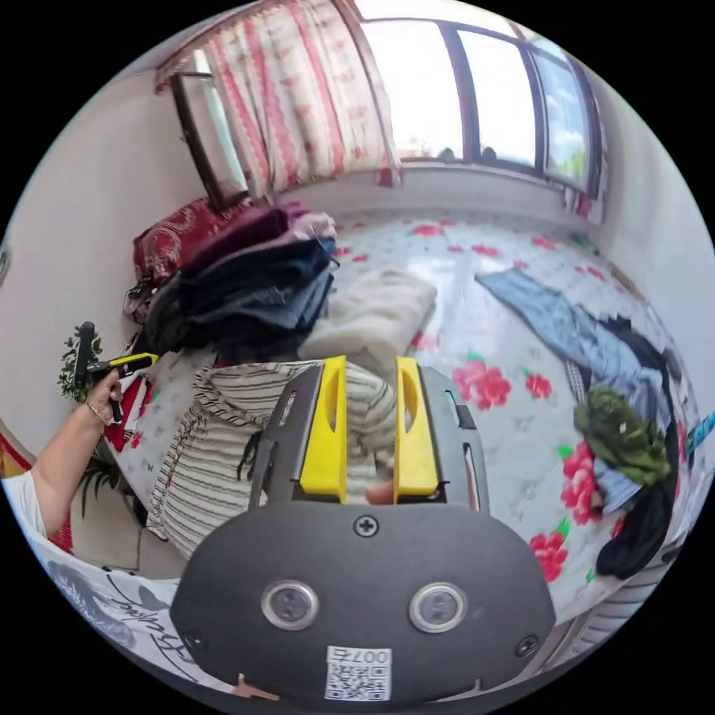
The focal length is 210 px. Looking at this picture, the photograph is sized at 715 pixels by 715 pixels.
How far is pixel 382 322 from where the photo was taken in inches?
20.24

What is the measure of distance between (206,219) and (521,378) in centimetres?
220.4

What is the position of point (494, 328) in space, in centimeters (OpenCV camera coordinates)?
(45.2, -11.3, 59.1)

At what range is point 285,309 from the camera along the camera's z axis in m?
0.466

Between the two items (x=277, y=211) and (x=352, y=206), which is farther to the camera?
(x=352, y=206)

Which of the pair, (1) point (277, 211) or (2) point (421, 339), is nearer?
(1) point (277, 211)

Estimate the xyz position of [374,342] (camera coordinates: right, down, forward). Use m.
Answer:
(0.041, -0.046, 0.486)

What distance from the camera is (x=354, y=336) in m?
0.498

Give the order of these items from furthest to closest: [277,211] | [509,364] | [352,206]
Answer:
1. [352,206]
2. [509,364]
3. [277,211]

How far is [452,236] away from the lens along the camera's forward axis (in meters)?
1.059

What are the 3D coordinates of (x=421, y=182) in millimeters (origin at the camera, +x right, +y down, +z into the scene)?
(498, -1397, 1213)

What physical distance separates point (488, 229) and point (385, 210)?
0.824m

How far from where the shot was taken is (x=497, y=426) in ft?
1.358

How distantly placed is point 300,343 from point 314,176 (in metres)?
1.668

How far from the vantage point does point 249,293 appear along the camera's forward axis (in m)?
0.413

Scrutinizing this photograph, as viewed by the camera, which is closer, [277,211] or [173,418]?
[277,211]

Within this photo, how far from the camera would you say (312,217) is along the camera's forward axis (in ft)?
1.450

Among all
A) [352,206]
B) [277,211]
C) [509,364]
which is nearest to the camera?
[277,211]

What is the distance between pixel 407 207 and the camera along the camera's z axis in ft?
4.592

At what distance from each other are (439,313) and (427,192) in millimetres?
1341

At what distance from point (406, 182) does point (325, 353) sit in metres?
1.606

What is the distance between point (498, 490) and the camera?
329 mm

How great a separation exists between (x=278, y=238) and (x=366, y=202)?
4.999ft
